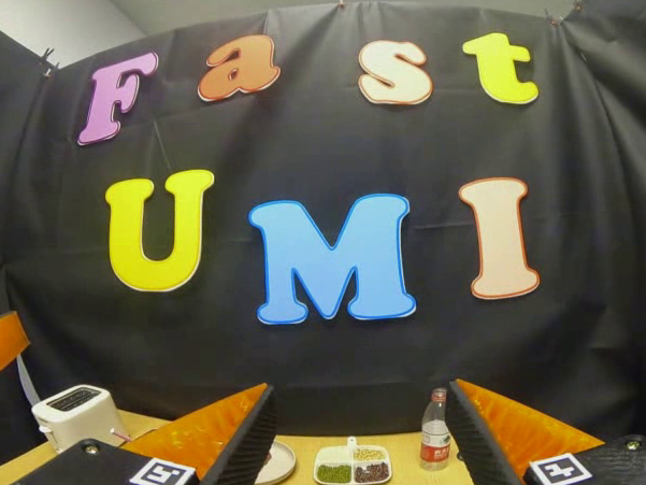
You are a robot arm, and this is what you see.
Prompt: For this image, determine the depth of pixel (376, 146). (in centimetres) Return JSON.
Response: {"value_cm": 78.8}

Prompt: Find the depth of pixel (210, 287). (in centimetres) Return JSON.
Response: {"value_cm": 78.7}

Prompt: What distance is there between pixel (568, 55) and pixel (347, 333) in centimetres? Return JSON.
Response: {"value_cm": 114.8}

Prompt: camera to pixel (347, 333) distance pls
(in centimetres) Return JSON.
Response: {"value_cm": 74.3}

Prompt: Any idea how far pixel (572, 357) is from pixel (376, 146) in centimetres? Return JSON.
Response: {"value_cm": 78.2}

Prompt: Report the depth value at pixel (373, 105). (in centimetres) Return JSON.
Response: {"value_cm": 80.3}

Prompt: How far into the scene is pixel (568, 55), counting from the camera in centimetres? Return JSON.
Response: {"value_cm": 72.1}

